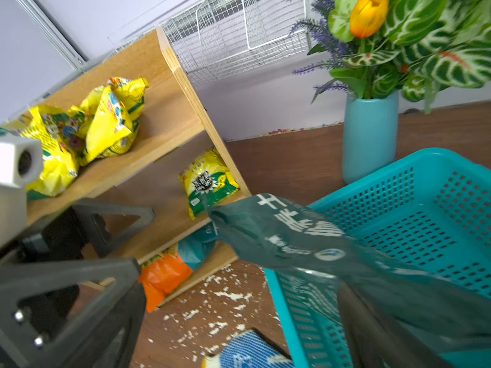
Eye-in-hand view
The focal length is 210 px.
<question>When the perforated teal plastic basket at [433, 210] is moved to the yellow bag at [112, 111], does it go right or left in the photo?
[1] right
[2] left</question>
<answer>2</answer>
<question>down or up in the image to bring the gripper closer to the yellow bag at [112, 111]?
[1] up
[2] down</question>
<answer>1</answer>
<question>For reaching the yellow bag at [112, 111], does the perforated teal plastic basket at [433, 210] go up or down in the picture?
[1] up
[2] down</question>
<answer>1</answer>
